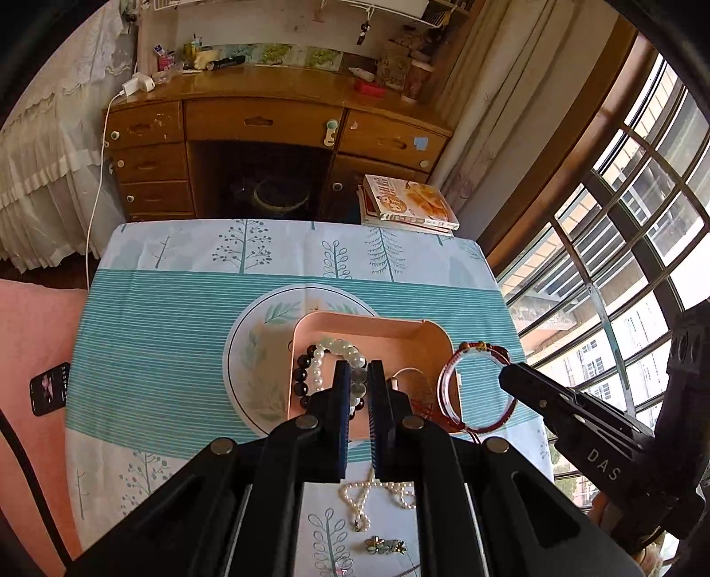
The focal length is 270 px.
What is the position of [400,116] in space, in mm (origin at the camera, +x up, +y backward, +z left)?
(541, -659, -140)

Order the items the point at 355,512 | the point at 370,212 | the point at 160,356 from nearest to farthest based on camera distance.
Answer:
the point at 355,512 → the point at 160,356 → the point at 370,212

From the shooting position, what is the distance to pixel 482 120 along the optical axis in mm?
639

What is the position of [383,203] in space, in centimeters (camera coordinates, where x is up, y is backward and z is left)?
(23.9, -64.0, -7.3)

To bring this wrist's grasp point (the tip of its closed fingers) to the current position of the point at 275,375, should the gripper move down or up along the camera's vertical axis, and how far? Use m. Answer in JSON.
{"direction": "down", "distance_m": 0.045}

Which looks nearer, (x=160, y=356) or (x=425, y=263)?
(x=160, y=356)

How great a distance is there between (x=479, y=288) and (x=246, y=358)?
373 mm

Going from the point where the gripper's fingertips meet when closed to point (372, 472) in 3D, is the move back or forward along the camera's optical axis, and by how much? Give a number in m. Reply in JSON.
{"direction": "forward", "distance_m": 0.115}

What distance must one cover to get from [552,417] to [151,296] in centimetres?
40.8

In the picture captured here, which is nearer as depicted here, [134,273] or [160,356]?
[160,356]

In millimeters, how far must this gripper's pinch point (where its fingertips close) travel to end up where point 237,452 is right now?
76

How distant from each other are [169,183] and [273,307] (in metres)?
0.834

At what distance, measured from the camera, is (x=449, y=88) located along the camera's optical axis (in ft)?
2.286

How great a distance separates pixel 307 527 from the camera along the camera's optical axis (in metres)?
0.199

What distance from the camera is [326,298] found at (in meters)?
0.346

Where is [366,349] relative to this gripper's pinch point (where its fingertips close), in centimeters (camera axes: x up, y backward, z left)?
(-2.3, -18.8, -1.6)

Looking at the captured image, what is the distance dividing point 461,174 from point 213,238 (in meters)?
0.816

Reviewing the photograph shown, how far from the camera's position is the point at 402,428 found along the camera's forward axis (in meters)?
0.073

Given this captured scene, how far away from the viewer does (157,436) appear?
0.669 feet

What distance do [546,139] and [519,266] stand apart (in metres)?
0.469

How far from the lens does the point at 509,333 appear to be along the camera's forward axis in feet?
1.296

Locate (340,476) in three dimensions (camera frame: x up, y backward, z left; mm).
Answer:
(-48, -64, 4)

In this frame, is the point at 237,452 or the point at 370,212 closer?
the point at 237,452

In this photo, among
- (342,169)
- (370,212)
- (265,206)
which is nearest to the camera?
(370,212)

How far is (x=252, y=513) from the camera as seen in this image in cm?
4.2

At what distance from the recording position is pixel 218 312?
297 mm

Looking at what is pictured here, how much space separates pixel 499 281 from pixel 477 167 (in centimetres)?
41.9
